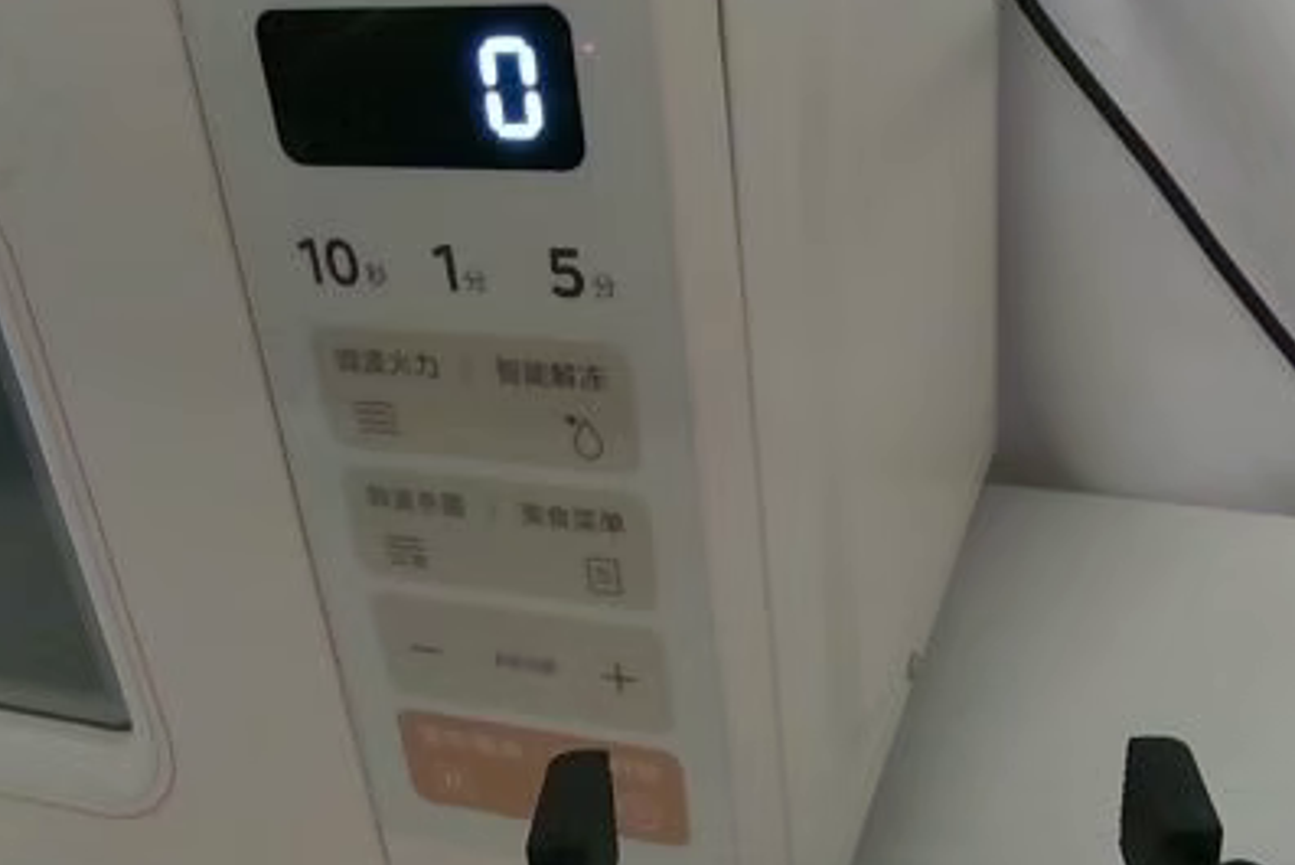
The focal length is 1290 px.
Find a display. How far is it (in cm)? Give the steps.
Location: (376, 86)
Endpoints: (419, 8), (419, 164)
Apparent size = 164 − 8 = 156 px
Actual size ≈ 2.3 cm
Depth = focal length × actual size / apparent size = 1290 × 2.3 / 156 = 19.0 cm
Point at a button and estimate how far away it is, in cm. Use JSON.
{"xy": [552, 667], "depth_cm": 23.1}
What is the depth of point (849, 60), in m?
0.259
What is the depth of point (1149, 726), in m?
0.383
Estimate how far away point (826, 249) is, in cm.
25.4
